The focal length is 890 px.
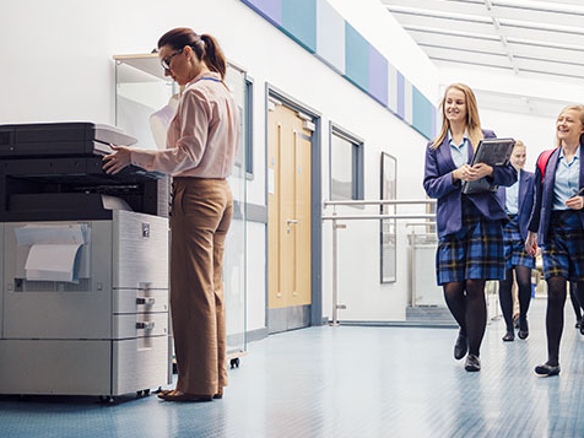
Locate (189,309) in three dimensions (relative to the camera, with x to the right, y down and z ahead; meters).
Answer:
(-0.38, 0.34, 3.31)

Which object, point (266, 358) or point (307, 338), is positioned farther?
point (307, 338)

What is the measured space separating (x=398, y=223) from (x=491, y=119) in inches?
392

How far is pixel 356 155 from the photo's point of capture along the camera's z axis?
31.4ft

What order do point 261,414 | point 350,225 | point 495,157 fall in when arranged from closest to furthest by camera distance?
point 261,414 → point 495,157 → point 350,225

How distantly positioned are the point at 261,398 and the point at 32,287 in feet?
3.17

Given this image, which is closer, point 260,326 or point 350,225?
point 260,326

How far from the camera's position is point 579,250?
4.16 metres

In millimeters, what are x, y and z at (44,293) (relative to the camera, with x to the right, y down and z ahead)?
(-928, 281, 3393)

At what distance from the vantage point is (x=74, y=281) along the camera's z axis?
10.9 feet

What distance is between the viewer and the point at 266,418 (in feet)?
9.76

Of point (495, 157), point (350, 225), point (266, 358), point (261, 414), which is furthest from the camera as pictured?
point (350, 225)

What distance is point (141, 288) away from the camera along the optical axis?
138 inches

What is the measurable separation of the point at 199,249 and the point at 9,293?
30.1 inches

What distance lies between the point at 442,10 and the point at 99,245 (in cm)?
865

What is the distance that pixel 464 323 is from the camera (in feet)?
14.5

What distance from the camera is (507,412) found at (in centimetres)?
306

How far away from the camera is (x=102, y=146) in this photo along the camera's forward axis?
3.38m

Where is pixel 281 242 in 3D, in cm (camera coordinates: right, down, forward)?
(-8, 19, 729)

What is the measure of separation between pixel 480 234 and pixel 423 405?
1.16m

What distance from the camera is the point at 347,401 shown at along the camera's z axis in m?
3.36

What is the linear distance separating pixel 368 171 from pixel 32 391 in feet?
22.5

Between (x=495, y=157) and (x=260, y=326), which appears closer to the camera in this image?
(x=495, y=157)
